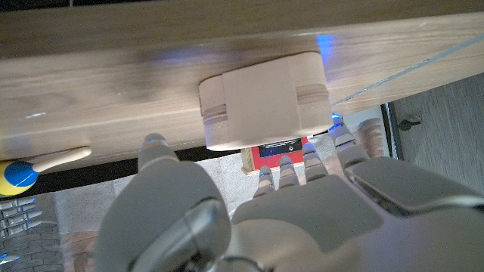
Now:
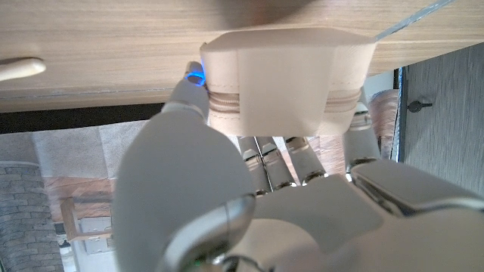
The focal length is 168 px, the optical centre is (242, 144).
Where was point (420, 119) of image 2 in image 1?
[413, 136]
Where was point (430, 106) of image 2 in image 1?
[419, 124]
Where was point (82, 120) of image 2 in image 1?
[98, 176]
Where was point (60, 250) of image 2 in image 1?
out of view
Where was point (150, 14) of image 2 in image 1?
[173, 119]
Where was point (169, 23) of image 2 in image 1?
[185, 120]
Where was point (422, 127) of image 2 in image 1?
[416, 143]
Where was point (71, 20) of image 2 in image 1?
[121, 129]
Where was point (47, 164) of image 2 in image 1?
[64, 221]
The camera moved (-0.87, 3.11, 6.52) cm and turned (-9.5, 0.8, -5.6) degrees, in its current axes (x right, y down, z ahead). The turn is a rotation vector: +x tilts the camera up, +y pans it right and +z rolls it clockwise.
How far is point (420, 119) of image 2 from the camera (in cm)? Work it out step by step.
In image 1: (413, 136)
Lens distortion: small
Without the rotation = (413, 136) rotated by (9.5, -0.8, 5.6) degrees = (412, 125)
Parallax in x = 412 - 420 = -8 px, too small to triangulate
Estimated depth ≈ 138.7 cm
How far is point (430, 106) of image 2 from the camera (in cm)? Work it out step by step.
In image 1: (419, 124)
Lens distortion: small
Without the rotation = (419, 124) rotated by (9.5, -0.8, 5.6) degrees = (421, 113)
Parallax in x = 421 - 430 = -9 px, too small to triangulate
Estimated depth ≈ 132.0 cm
